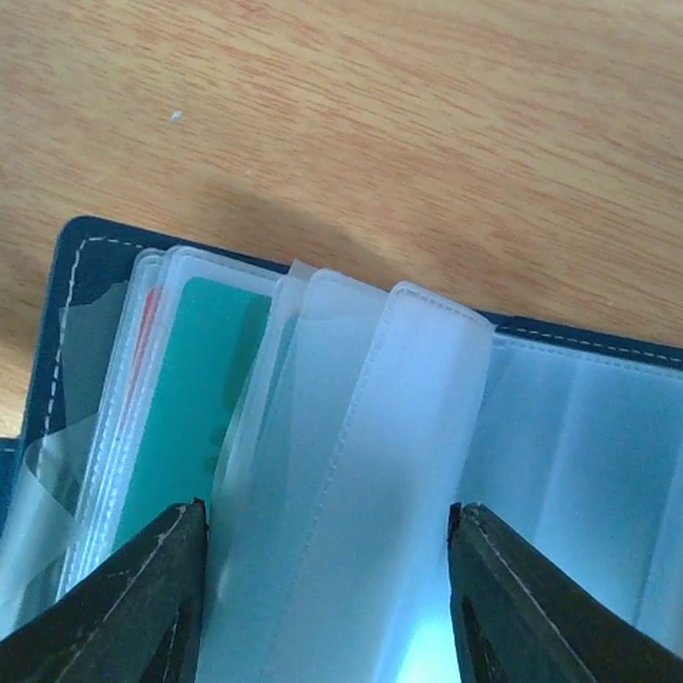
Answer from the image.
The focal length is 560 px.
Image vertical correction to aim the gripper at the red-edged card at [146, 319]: up
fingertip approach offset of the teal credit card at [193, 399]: 11 millimetres
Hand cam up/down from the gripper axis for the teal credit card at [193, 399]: up
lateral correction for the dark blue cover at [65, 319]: left
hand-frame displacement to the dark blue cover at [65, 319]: left 45 millimetres, up 33 millimetres, forward 16 millimetres
